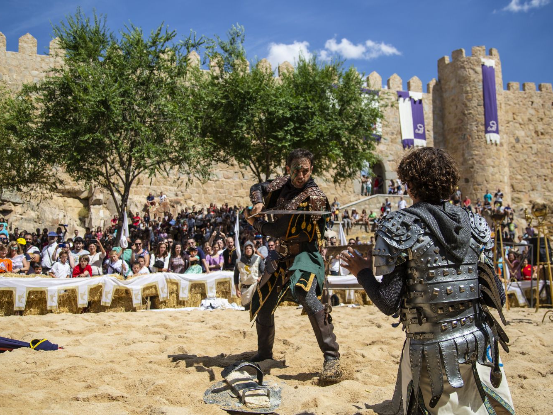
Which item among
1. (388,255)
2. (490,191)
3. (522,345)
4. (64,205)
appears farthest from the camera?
(490,191)

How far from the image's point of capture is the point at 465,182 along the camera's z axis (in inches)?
1124

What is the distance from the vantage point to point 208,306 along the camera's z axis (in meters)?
8.43

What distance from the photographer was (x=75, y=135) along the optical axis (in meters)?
12.5

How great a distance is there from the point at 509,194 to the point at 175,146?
2283cm

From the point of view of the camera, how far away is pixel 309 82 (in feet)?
55.8

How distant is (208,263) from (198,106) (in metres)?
7.60

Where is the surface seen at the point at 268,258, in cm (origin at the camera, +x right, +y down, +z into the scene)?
(-7, 46, 434)

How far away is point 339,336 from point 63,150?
9.92 meters

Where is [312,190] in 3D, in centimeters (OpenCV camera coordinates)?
(31, -15, 417)

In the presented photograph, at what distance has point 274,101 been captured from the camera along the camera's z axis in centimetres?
1590

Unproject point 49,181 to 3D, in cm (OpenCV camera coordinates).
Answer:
(-786, -88, 1679)

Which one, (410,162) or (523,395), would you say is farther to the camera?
(523,395)

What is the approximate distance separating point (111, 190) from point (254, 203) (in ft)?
32.7

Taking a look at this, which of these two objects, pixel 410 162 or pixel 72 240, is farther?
pixel 72 240

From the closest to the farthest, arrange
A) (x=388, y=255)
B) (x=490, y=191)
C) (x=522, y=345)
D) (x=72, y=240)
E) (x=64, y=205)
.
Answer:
1. (x=388, y=255)
2. (x=522, y=345)
3. (x=72, y=240)
4. (x=64, y=205)
5. (x=490, y=191)

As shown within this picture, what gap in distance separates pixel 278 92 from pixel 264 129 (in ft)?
4.28

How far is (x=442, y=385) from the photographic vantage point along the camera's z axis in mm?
2177

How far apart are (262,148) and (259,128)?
71cm

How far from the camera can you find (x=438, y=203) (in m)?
2.39

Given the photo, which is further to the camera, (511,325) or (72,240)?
(72,240)

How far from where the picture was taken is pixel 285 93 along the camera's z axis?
1621cm

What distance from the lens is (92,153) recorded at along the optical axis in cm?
1309
